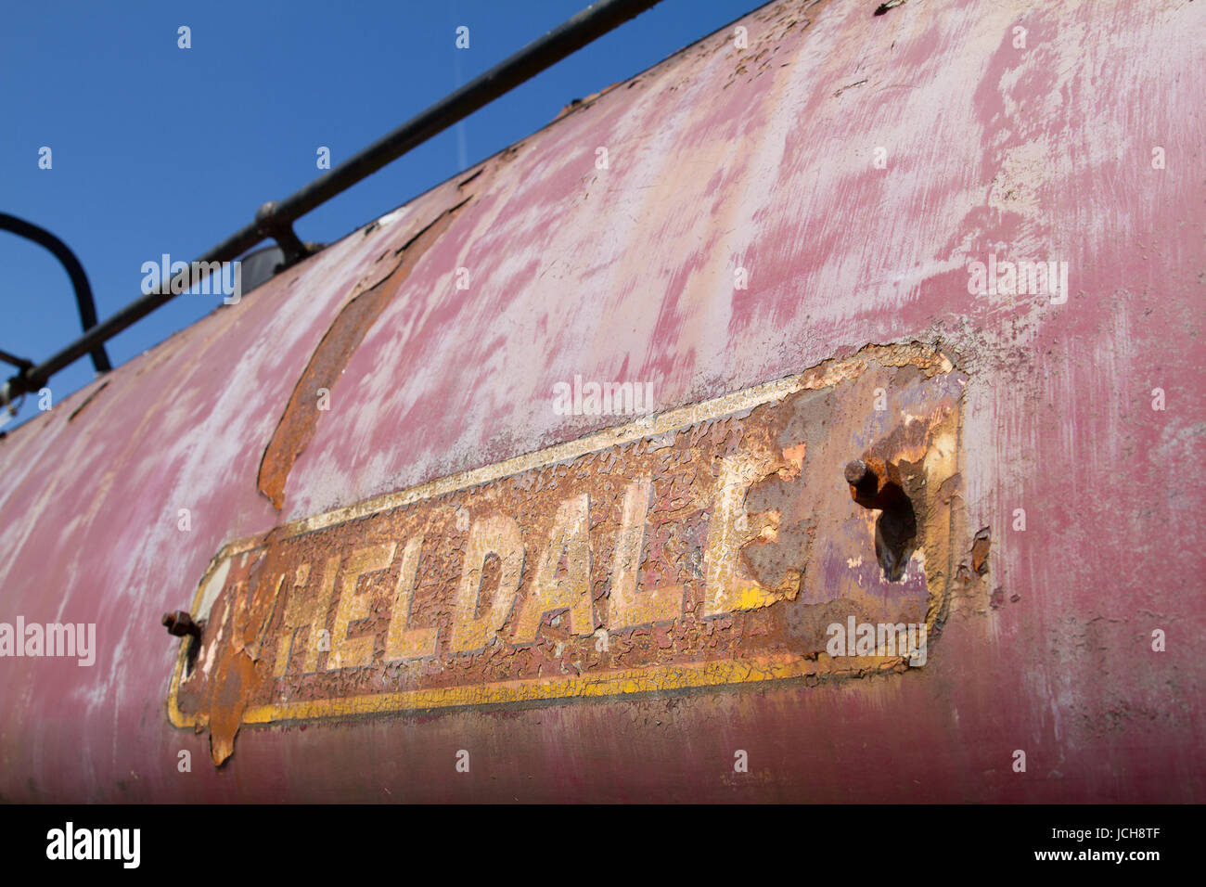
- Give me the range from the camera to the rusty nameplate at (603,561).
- Around 116.9 centimeters.
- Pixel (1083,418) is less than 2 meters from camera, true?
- Yes.
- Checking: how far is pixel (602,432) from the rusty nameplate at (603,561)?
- Around 12.0 centimeters.
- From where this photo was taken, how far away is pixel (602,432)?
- Around 123.8 centimeters.
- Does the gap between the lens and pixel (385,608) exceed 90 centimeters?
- Yes.
